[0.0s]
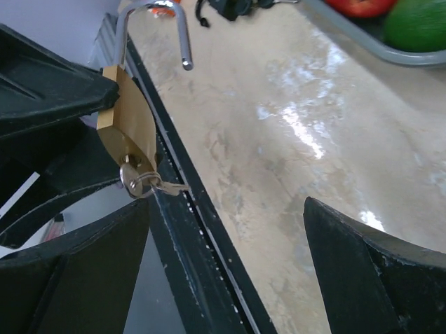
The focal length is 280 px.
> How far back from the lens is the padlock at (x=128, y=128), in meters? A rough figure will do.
approximately 0.14 m
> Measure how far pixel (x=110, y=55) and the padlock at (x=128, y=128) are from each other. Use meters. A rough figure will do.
approximately 0.65 m
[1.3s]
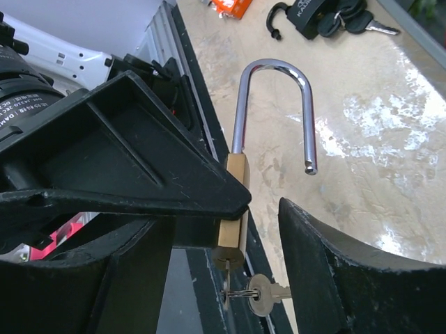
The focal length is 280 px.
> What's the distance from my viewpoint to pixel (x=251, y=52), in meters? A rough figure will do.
approximately 0.43 m
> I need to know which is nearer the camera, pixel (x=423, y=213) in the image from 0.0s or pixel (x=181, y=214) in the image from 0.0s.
pixel (x=423, y=213) in the image from 0.0s
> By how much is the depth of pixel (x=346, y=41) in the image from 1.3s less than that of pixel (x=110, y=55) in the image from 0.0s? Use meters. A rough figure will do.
0.36 m
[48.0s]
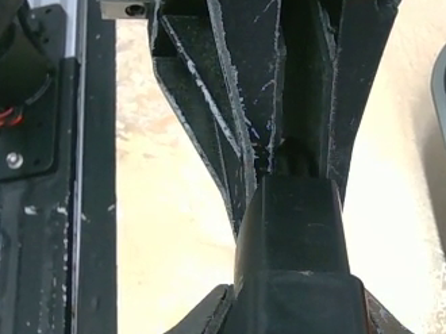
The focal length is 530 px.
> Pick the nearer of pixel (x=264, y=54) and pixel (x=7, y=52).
pixel (x=264, y=54)
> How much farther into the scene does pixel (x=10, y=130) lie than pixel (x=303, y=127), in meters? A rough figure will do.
approximately 0.37 m
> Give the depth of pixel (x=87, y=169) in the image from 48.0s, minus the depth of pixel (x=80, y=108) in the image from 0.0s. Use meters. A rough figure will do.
0.36 m
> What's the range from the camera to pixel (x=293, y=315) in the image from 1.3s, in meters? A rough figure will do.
approximately 0.32 m
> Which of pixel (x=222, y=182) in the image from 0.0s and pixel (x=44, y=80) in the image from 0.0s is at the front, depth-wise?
pixel (x=44, y=80) in the image from 0.0s
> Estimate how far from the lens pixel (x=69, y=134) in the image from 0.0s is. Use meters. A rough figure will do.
approximately 0.20 m
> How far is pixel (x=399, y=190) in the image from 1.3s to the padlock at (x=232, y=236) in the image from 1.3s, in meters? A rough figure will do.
approximately 0.22 m
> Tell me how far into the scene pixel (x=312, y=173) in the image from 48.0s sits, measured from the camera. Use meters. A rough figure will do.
approximately 0.14 m
